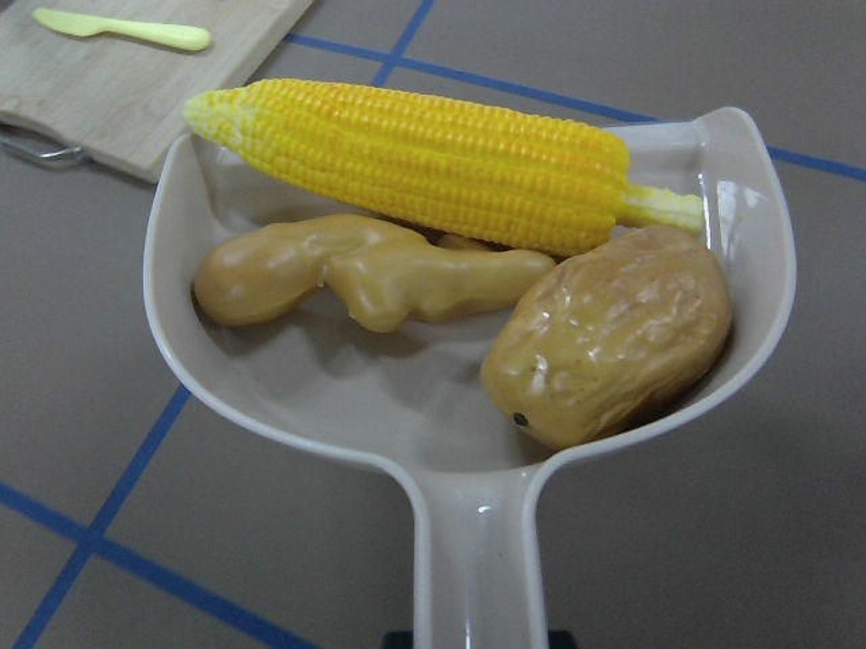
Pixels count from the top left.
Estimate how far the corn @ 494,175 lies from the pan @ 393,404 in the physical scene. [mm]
87 millimetres.
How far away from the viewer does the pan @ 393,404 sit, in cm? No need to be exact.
21 centimetres.
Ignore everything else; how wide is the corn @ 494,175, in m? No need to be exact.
0.05 metres.
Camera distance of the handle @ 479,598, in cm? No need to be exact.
15 centimetres.
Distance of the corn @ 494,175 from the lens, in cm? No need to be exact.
22 centimetres.
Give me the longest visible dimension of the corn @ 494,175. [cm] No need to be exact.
19 centimetres.
